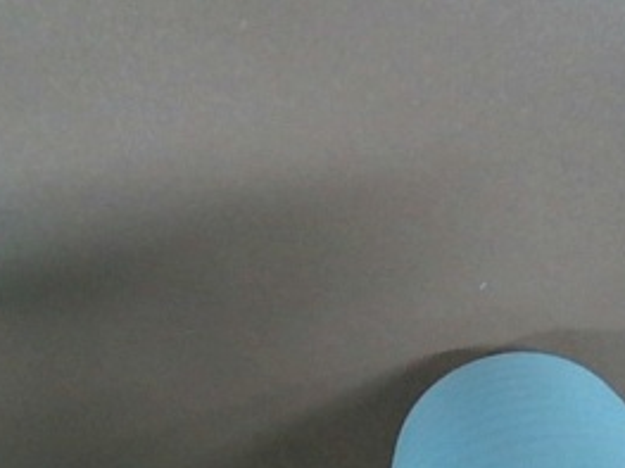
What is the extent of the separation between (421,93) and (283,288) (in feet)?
0.187

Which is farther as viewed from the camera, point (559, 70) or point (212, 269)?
point (212, 269)

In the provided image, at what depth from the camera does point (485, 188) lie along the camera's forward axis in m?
0.215

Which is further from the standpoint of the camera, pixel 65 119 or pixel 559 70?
pixel 65 119

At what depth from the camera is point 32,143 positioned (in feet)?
0.754

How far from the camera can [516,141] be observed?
0.211 meters

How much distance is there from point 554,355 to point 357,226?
5.7cm

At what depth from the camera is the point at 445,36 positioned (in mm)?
209

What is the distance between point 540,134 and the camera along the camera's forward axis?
0.690 feet

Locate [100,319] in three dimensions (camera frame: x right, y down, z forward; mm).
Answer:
(-52, 22, 235)

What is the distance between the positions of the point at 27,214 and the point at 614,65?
0.468 ft

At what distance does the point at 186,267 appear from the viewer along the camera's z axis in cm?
22.9

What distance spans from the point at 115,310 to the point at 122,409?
0.087 feet

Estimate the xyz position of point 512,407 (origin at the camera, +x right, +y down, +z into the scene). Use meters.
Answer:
(0.041, 0.035, 0.181)

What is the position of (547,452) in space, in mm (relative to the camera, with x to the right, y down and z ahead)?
(42, 39, 157)

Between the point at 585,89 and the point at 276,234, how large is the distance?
3.12 inches

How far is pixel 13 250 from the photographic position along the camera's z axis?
0.774 feet

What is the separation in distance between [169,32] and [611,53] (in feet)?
0.326

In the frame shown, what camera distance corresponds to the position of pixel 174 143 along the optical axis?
224mm

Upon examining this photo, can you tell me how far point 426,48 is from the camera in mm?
211
